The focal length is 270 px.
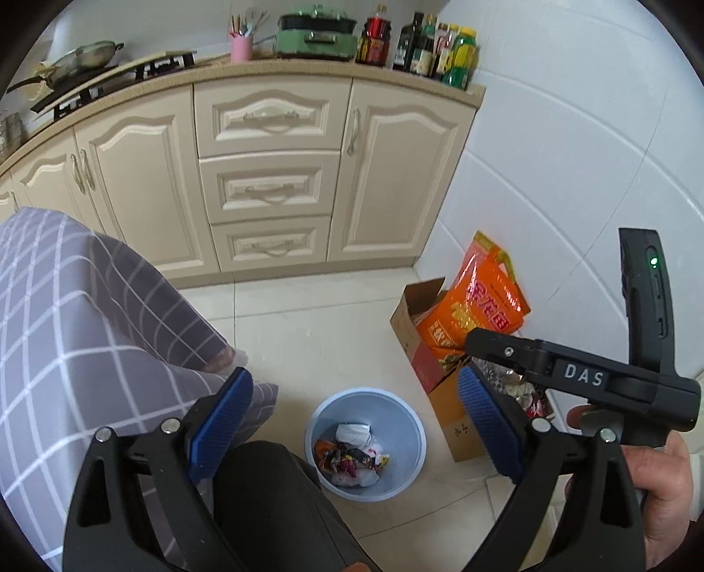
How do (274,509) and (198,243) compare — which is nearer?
(274,509)

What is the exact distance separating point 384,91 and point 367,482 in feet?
3.380

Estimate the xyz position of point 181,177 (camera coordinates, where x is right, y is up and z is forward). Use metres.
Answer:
(-0.488, 0.330, 0.601)

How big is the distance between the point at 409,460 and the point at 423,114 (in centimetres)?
92.1

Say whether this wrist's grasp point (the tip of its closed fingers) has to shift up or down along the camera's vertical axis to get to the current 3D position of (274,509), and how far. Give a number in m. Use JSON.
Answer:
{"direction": "down", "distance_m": 0.161}

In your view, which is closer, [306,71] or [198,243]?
[306,71]

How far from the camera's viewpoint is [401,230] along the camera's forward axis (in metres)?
1.010

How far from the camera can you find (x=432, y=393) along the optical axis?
2.639ft

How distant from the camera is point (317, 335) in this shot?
92.6 centimetres

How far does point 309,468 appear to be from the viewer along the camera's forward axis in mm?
281

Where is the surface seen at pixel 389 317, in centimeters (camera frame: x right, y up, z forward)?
(13.5, -8.8, 102.6)

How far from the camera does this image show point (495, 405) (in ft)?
0.261

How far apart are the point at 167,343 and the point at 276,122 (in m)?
0.601

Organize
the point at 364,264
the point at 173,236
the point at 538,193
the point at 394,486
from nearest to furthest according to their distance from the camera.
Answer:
the point at 394,486, the point at 538,193, the point at 173,236, the point at 364,264

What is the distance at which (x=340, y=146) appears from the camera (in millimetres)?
687

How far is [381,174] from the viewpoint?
2.600ft

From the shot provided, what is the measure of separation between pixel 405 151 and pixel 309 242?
0.451 meters

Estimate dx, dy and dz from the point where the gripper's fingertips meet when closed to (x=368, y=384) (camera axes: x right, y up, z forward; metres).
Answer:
(0.048, -0.257, 0.710)

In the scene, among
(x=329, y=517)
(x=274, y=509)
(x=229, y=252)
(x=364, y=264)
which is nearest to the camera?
(x=274, y=509)

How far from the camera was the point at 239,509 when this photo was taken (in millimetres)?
170

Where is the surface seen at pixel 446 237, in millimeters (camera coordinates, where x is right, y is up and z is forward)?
(349, 211, 964)

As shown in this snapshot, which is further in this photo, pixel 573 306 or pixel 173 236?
pixel 173 236

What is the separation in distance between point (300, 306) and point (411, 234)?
51.2 centimetres

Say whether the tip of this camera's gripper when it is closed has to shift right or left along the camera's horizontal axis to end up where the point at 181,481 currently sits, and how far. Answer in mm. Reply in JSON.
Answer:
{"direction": "left", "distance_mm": 43}

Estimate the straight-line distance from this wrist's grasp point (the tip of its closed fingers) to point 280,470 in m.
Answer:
0.188

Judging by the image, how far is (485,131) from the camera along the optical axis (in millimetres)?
653

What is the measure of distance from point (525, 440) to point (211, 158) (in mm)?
804
